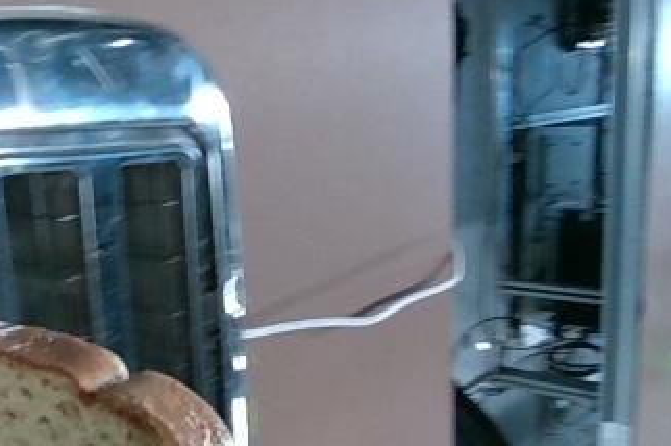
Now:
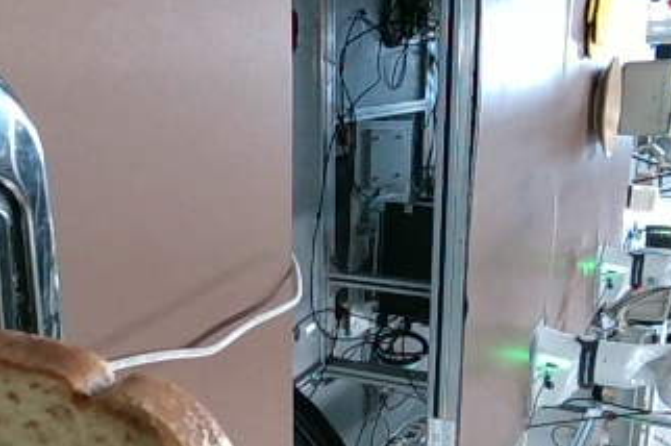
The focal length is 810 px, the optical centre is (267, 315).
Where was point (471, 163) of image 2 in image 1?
[647, 160]
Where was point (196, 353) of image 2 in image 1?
[358, 322]
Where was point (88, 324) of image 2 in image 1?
[265, 284]
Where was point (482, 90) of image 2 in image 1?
[660, 85]
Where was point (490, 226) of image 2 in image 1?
[670, 225]
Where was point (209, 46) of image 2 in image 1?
[372, 43]
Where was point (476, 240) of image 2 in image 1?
[653, 239]
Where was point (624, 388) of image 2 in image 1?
out of view
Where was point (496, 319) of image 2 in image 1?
out of view
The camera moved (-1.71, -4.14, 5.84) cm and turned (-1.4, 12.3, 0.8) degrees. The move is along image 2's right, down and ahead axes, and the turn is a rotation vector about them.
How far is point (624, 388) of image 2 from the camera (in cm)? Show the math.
Same point in image 1: out of view, so can't triangulate
Depth by eye ≈ 209.2 cm
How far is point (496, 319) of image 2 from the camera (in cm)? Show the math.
Same point in image 1: out of view, so can't triangulate
Depth by eye ≈ 166.4 cm
